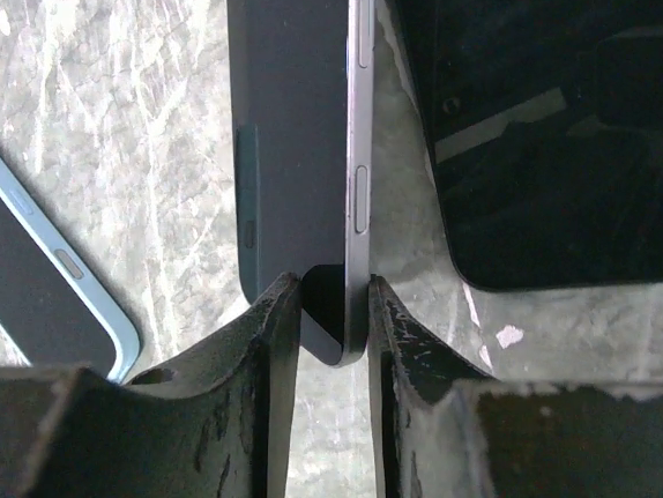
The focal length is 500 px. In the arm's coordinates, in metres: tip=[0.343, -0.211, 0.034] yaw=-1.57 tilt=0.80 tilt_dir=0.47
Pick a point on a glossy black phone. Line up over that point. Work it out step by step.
Glossy black phone: pixel (560, 36)
Spot straight below the gripper: (336, 282)
Error right in the image ≈ 0.056 m
Error up in the image ≈ 0.068 m
Image right, in the arm's axes = (cos(yaw), sin(yaw)) = (cos(-1.57), sin(-1.57)) = (0.001, -1.000)
Image up, in the arm's axes = (-sin(yaw), cos(yaw)) = (1.000, 0.001)
Move = error right · image right + error up · image up = 0.056 · (0.001, -1.000) + 0.068 · (1.000, 0.001) = (0.068, -0.056) m
Goal = tip + move = (0.343, -0.211) + (0.068, -0.056) = (0.411, -0.267) m
Distance to move = √(0.068² + (-0.056)²) = 0.088 m
Lined up already (within 0.02 m)? 0.088 ≥ 0.02, so no
